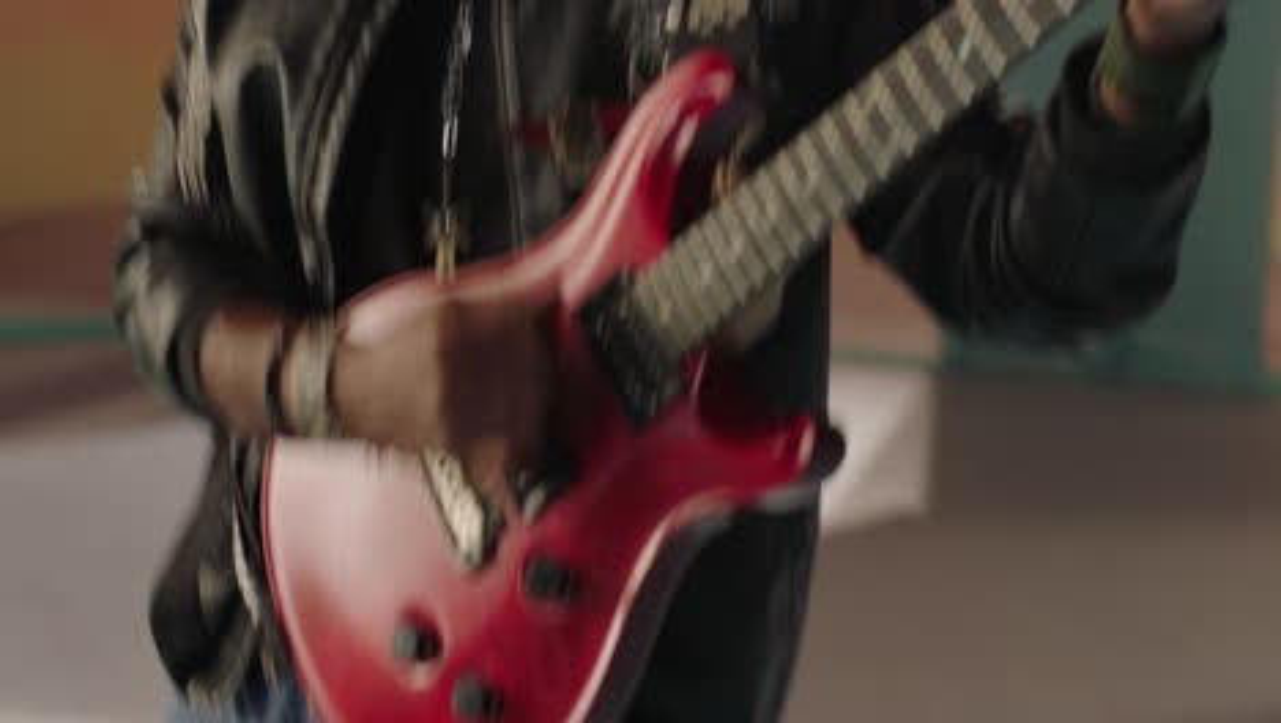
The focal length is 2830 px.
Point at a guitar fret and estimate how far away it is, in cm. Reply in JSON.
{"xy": [907, 108], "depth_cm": 153.1}
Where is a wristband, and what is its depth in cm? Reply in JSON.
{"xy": [310, 379], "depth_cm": 169.5}
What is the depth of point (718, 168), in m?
1.66
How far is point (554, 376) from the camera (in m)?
1.68
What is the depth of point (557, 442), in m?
1.69
